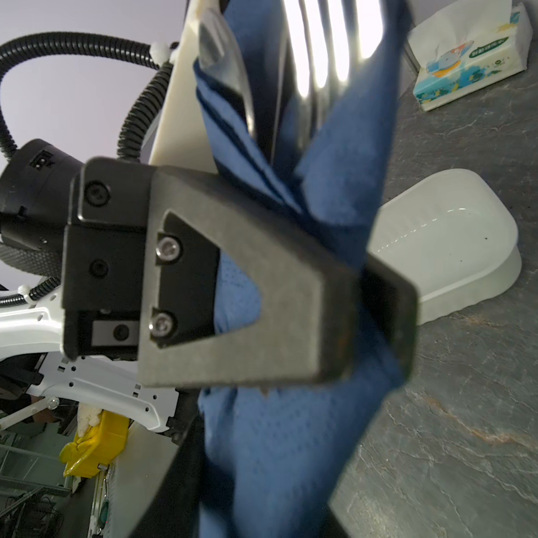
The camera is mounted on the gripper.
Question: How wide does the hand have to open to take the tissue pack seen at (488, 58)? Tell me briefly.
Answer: Best guess: 0.075 m.

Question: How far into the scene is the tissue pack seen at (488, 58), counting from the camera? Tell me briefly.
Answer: I'd estimate 0.449 m.

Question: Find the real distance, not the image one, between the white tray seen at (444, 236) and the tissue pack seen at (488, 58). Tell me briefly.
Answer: It's about 0.267 m.

